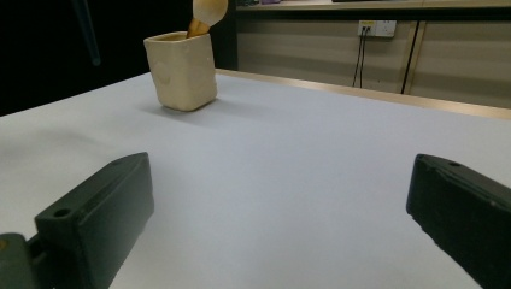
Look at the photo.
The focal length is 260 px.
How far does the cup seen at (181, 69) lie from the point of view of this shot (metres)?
0.376 m
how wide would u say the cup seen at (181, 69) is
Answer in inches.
3.8 in
